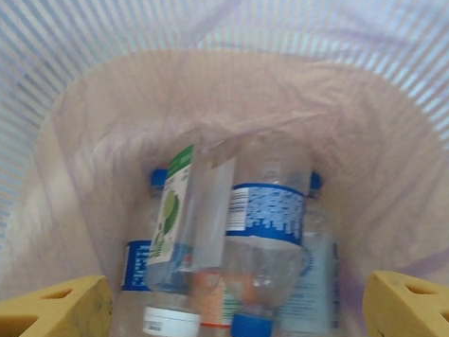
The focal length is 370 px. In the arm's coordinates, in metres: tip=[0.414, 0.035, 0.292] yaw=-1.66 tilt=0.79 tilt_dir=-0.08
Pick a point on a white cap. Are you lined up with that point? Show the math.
White cap: pixel (171, 324)
Spot straight below the gripper: (240, 290)
Error right in the picture ≈ -0.047 m
Error up in the picture ≈ -0.021 m
Picture right, in the arm's axes = (cos(yaw), sin(yaw)) = (cos(-1.66), sin(-1.66)) = (-0.089, -0.996)
Picture up, in the arm's axes = (-sin(yaw), cos(yaw)) = (0.996, -0.089)
Move = error right × picture right + error up × picture up = -0.047 × (-0.089, -0.996) + (-0.021) × (0.996, -0.089) = (-0.017, 0.049) m
Goal = tip + move = (0.414, 0.035) + (-0.017, 0.049) = (0.397, 0.084) m
Length of the move = √((-0.017)² + 0.049²) = 0.052 m
Lined up (within 0.02 m)? 0.052 ≥ 0.02, so no
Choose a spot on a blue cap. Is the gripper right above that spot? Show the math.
Blue cap: pixel (252, 328)
Spot straight below the gripper: (240, 290)
Error right in the picture ≈ 0.008 m
Error up in the picture ≈ -0.026 m
Picture right, in the arm's axes = (cos(yaw), sin(yaw)) = (cos(-1.66), sin(-1.66)) = (-0.089, -0.996)
Picture up, in the arm's axes = (-sin(yaw), cos(yaw)) = (0.996, -0.089)
Move = error right × picture right + error up × picture up = 0.008 × (-0.089, -0.996) + (-0.026) × (0.996, -0.089) = (-0.027, -0.006) m
Goal = tip + move = (0.414, 0.035) + (-0.027, -0.006) = (0.387, 0.029) m
Length of the move = √((-0.027)² + (-0.006)²) = 0.028 m
Lined up (within 0.02 m)? 0.028 ≥ 0.02, so no
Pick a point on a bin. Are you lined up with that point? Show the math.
Bin: pixel (17, 88)
Spot straight below the gripper: (240, 290)
Error right in the picture ≈ -0.105 m
Error up in the picture ≈ 0.093 m
Picture right, in the arm's axes = (cos(yaw), sin(yaw)) = (cos(-1.66), sin(-1.66)) = (-0.089, -0.996)
Picture up, in the arm's axes = (-sin(yaw), cos(yaw)) = (0.996, -0.089)
Move = error right × picture right + error up × picture up = -0.105 × (-0.089, -0.996) + 0.093 × (0.996, -0.089) = (0.102, 0.096) m
Goal = tip + move = (0.414, 0.035) + (0.102, 0.096) = (0.516, 0.131) m
Length of the move = √(0.102² + 0.096²) = 0.140 m
Lined up (within 0.02 m)? 0.140 ≥ 0.02, so no
